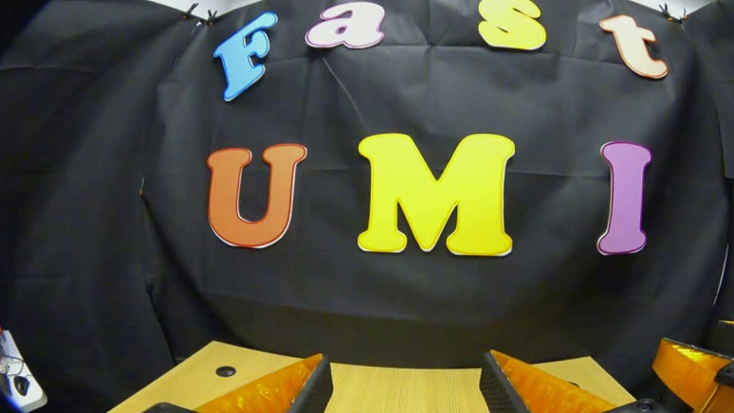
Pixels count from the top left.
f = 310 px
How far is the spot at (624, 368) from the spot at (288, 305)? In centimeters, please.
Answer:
62.7 cm
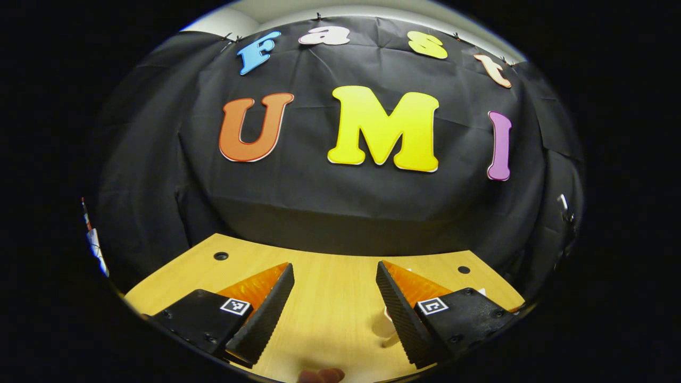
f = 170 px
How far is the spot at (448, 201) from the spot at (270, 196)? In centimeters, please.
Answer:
60.9 cm
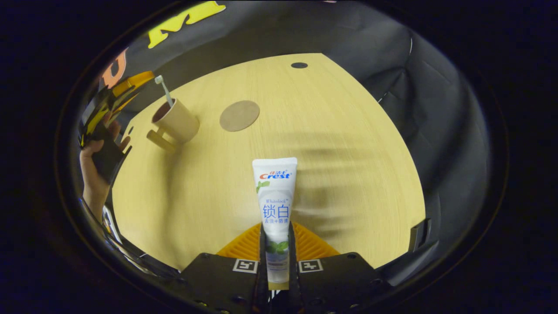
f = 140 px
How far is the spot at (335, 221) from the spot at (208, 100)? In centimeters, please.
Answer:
44.7 cm
